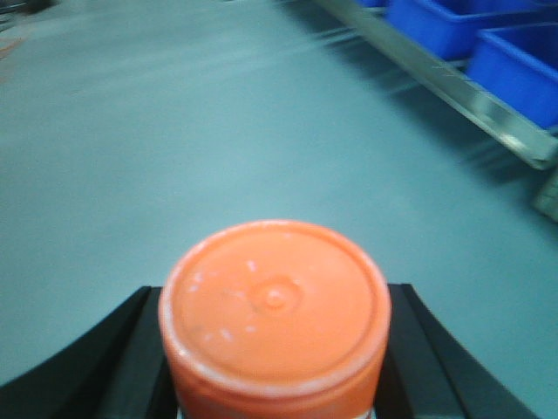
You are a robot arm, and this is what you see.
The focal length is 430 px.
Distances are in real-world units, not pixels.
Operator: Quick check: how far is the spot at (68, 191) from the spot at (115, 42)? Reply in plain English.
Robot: Measured in 3D, the distance from the spot at (68, 191) to the spot at (115, 42) is 4.3 ft.
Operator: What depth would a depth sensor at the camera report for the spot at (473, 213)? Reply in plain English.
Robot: The picture puts the spot at (473, 213) at a depth of 4.8 ft.
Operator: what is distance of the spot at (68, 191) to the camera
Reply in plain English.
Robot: Judging by eye, the spot at (68, 191) is 4.6 ft from the camera.
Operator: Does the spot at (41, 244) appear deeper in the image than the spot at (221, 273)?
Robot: Yes
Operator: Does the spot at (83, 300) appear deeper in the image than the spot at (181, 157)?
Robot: No
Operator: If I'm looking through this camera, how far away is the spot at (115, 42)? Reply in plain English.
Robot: In this image, the depth of the spot at (115, 42) is roughly 7.9 ft.
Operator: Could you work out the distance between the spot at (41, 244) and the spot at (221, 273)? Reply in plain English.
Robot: Going straight from the spot at (41, 244) to the spot at (221, 273) covers 4.0 ft.
